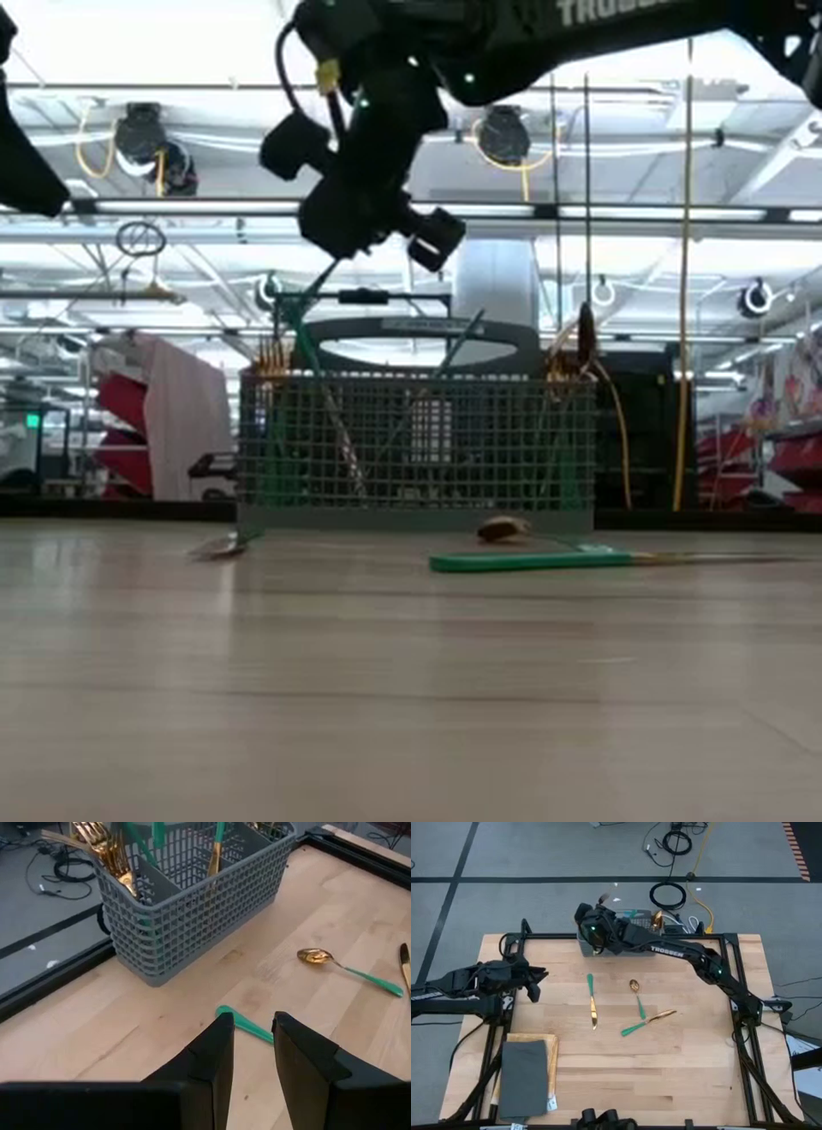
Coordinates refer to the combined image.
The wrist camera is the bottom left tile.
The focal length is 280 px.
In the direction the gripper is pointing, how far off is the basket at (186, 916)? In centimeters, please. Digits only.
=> 24.0
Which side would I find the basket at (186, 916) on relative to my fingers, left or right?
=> left
